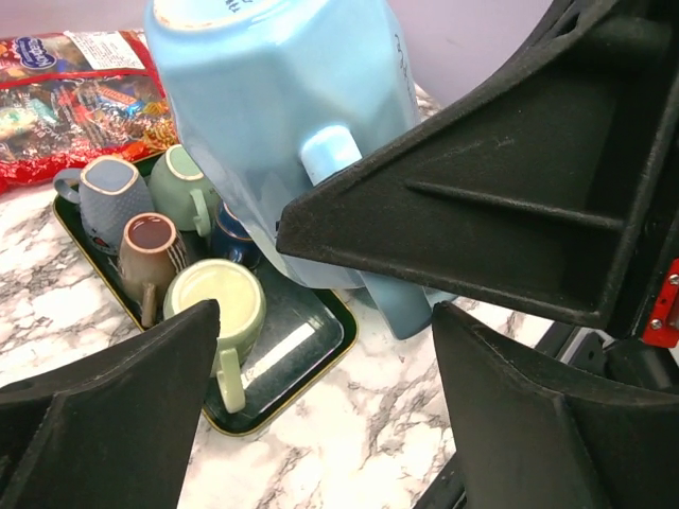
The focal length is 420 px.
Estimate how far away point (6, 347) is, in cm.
35.9
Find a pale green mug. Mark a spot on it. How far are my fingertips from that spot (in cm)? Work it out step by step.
Where the fingertips would meet: at (324, 312), depth ≈ 14.9 cm
Pale green mug: at (185, 196), depth ≈ 43.4 cm
Ahead = object depth − fingertip depth = 43.4 − 14.9 = 28.5 cm
Right of the fingertips ≈ -15.8 cm
Down from the fingertips ≈ -8.5 cm
Total distance = √(ahead² + right² + down²) = √(28.5² + (-15.8)² + (-8.5)²) = 33.7 cm
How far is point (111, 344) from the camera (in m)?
0.387
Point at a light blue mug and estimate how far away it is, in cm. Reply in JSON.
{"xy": [262, 74], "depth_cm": 9.7}
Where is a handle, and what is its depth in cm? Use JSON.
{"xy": [229, 381], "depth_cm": 34.5}
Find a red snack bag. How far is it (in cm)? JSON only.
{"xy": [83, 95], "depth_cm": 46.8}
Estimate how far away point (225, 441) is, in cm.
37.6
